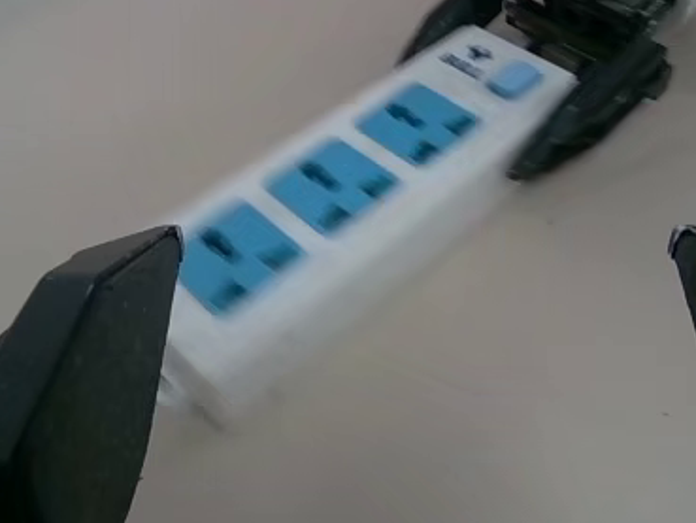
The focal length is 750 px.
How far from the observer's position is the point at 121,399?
3.18 inches

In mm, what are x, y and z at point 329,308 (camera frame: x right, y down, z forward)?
(-6, 14, 237)

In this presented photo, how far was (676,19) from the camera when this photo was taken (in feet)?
0.986

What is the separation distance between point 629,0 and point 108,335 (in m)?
0.262

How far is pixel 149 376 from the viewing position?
9.1 centimetres

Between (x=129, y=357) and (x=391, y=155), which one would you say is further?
(x=391, y=155)

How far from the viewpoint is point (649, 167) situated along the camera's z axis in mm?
296

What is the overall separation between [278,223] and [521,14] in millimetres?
145

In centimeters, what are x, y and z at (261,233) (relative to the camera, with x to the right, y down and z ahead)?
(-2.8, -1.0, 24.2)

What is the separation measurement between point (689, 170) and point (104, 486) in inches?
10.88

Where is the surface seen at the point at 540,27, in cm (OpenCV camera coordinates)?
(8.0, -9.7, 30.0)

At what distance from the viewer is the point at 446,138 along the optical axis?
26.5cm

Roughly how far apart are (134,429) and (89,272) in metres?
0.019

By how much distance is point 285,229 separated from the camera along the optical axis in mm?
242

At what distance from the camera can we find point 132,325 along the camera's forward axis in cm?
8.5

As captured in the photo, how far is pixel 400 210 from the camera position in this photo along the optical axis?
9.70 inches

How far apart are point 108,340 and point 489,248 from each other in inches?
8.27

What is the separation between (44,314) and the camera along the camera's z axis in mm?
72

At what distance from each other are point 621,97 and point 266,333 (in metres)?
0.163
